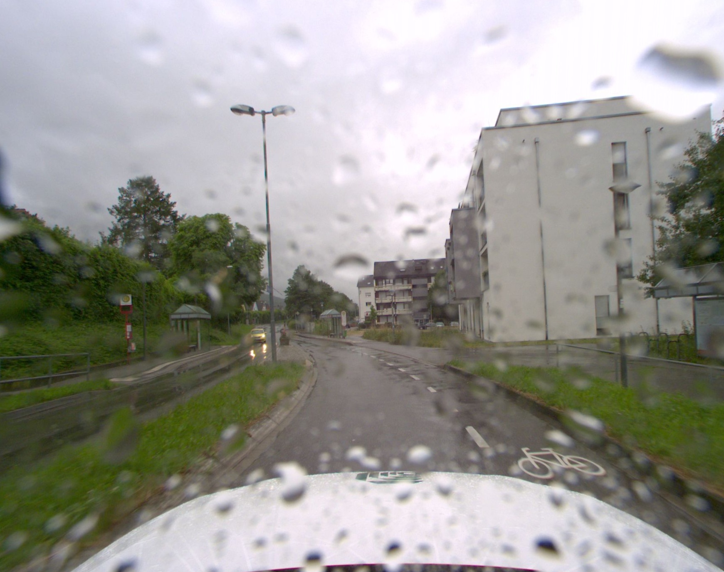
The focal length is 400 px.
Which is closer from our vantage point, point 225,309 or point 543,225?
point 543,225

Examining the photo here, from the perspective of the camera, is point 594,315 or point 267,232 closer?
point 267,232

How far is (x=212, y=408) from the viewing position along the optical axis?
5642mm

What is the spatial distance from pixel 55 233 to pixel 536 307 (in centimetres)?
2494

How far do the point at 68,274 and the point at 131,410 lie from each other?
59.2 feet

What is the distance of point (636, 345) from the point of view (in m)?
15.3

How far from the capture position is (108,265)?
22413 mm

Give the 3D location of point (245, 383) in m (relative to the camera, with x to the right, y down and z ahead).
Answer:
(-2.28, 1.90, 7.94)

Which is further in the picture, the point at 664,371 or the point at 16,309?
the point at 16,309

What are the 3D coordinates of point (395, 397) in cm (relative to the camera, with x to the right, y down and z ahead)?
(69, 224, 799)

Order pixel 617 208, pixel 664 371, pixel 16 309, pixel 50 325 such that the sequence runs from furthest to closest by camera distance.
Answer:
pixel 50 325, pixel 16 309, pixel 664 371, pixel 617 208

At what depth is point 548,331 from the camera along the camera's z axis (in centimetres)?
2410

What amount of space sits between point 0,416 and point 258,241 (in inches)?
1986

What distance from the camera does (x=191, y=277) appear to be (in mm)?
44779

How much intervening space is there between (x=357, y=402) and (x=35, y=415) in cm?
689

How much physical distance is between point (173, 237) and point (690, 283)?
170ft

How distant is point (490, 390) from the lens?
899 centimetres

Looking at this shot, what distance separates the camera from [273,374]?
9614 millimetres

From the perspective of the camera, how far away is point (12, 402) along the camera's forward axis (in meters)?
8.66

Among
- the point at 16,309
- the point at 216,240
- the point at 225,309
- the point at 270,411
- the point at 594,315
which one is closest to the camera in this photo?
the point at 270,411

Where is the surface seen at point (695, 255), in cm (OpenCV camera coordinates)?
(1012, -92, 1181)

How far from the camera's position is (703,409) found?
4.62 meters

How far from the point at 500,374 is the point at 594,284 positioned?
18672 millimetres
